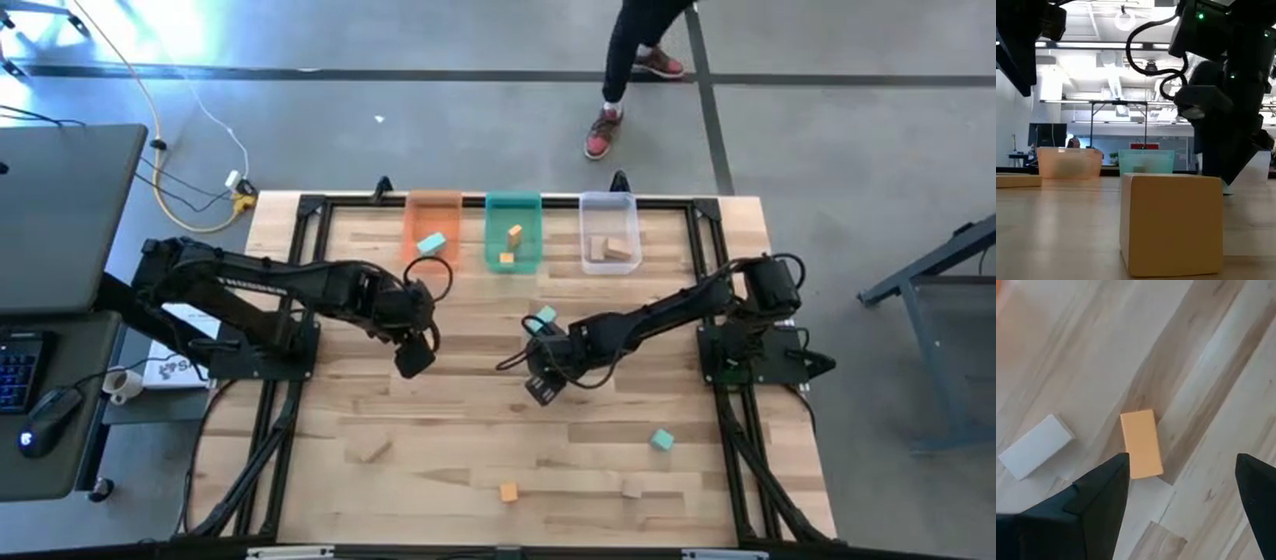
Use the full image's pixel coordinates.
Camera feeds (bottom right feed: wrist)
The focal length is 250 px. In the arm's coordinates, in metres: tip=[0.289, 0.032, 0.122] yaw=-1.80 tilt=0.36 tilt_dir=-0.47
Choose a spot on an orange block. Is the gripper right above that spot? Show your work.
Orange block: at (1140, 444)
Going straight down, the gripper lands at: (1163, 442)
Offset right in the picture ≈ -0.021 m
Offset up in the picture ≈ -0.001 m
Picture right, in the arm's axes = (cos(yaw), sin(yaw)) = (cos(-1.80), sin(-1.80)) = (-0.227, -0.974)
Picture up, in the arm's axes = (-sin(yaw), cos(yaw)) = (0.974, -0.227)
Move = offset right × picture right + offset up × picture up = -0.021 × (-0.227, -0.974) + (-0.001) × (0.974, -0.227) = (0.004, 0.021) m
Goal = tip + move = (0.289, 0.032) + (0.004, 0.021) = (0.293, 0.053) m
Length of the move = √(0.004² + 0.021²) = 0.021 m
Lined up (within 0.02 m)? 0.021 ≥ 0.02, so no
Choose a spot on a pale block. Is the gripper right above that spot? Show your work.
Pale block: at (1035, 445)
Going straight down, the gripper lands at: (1163, 442)
Offset right in the picture ≈ -0.115 m
Offset up in the picture ≈ 0.000 m
Picture right, in the arm's axes = (cos(yaw), sin(yaw)) = (cos(-1.80), sin(-1.80)) = (-0.227, -0.974)
Picture up, in the arm's axes = (-sin(yaw), cos(yaw)) = (0.974, -0.227)
Move = offset right × picture right + offset up × picture up = -0.115 × (-0.227, -0.974) + 0.000 × (0.974, -0.227) = (0.026, 0.112) m
Goal = tip + move = (0.289, 0.032) + (0.026, 0.112) = (0.315, 0.144) m
Length of the move = √(0.026² + 0.112²) = 0.115 m
Lined up (within 0.02 m)? 0.115 ≥ 0.02, so no
